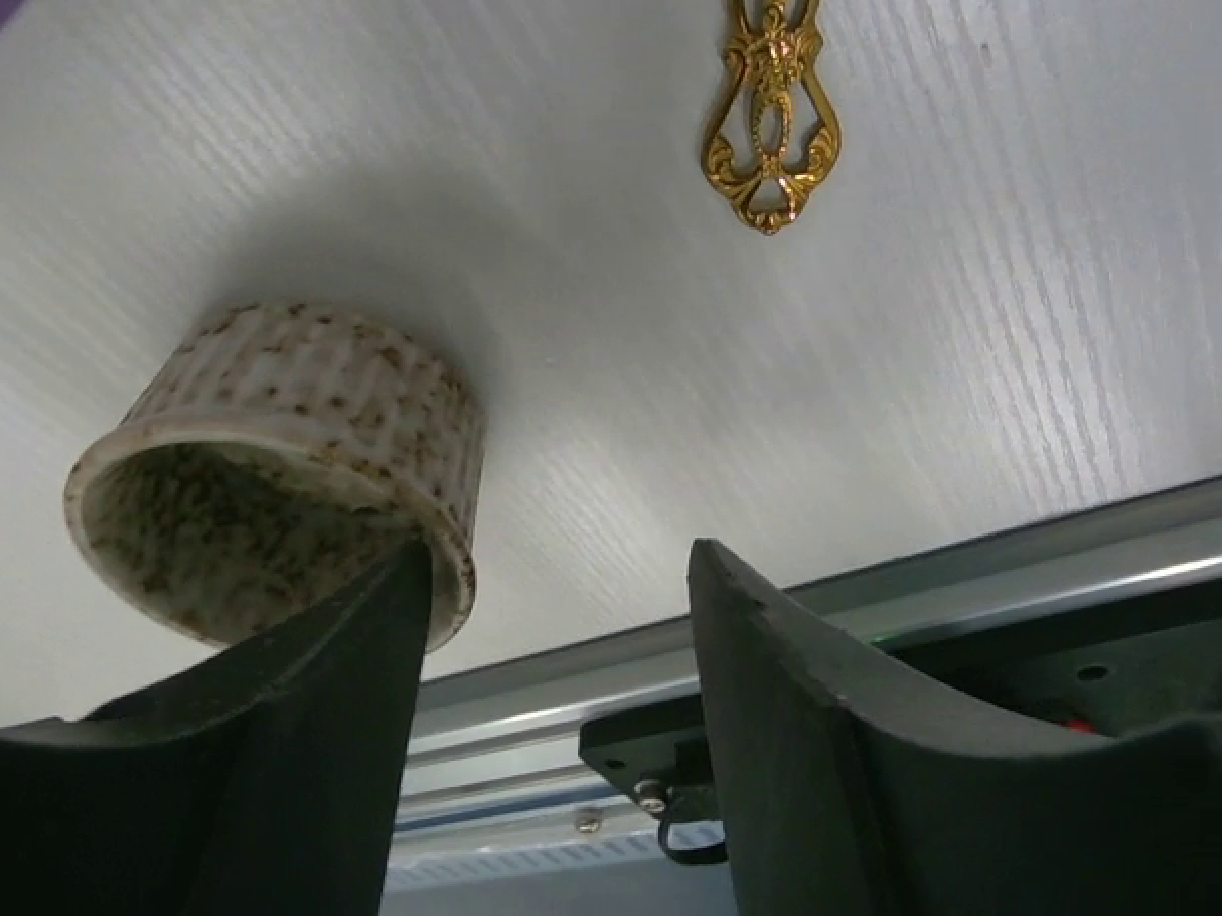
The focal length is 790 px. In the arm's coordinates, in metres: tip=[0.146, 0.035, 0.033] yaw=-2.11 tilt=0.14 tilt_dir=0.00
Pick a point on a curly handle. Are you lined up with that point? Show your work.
Curly handle: pixel (774, 91)
Where the gripper would land: (568, 449)
Error right in the picture ≈ 0.029 m
Error up in the picture ≈ 0.076 m
Picture right, in the arm's axes = (cos(yaw), sin(yaw)) = (cos(-2.11), sin(-2.11)) = (-0.513, -0.858)
Picture up, in the arm's axes = (-sin(yaw), cos(yaw)) = (0.858, -0.513)
Move = error right × picture right + error up × picture up = 0.029 × (-0.513, -0.858) + 0.076 × (0.858, -0.513) = (0.050, -0.064) m
Goal = tip + move = (0.146, 0.035) + (0.050, -0.064) = (0.196, -0.029) m
Distance to move = √(0.050² + (-0.064)²) = 0.081 m
Lined up (within 0.02 m)? 0.081 ≥ 0.02, so no
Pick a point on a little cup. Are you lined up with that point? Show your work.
Little cup: pixel (296, 425)
Where the gripper would land: (568, 449)
Error right in the picture ≈ -0.038 m
Error up in the picture ≈ 0.037 m
Picture right, in the arm's axes = (cos(yaw), sin(yaw)) = (cos(-2.11), sin(-2.11)) = (-0.513, -0.858)
Picture up, in the arm's axes = (-sin(yaw), cos(yaw)) = (0.858, -0.513)
Move = error right × picture right + error up × picture up = -0.038 × (-0.513, -0.858) + 0.037 × (0.858, -0.513) = (0.051, 0.014) m
Goal = tip + move = (0.146, 0.035) + (0.051, 0.014) = (0.197, 0.049) m
Distance to move = √(0.051² + 0.014²) = 0.053 m
Lined up (within 0.02 m)? 0.053 ≥ 0.02, so no
